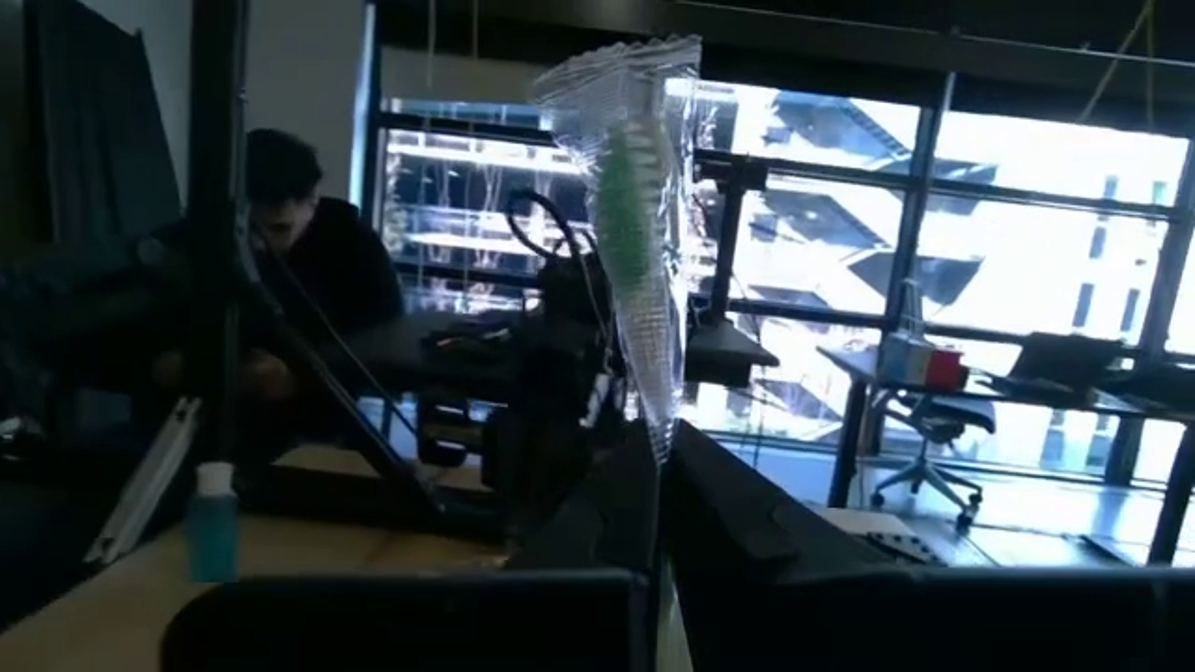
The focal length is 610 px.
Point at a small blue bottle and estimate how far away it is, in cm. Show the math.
Position in the image: (213, 504)
Edges: (187, 522), (236, 522)
Size in the image = 236 - 187 = 49 px
Physical size ≈ 3.5 cm
Distance = focal length · physical size / size in the image = 610 · 3.5 / 49 = 43.6 cm
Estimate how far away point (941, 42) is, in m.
3.13
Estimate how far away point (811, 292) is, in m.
3.37
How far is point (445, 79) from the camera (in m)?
3.22
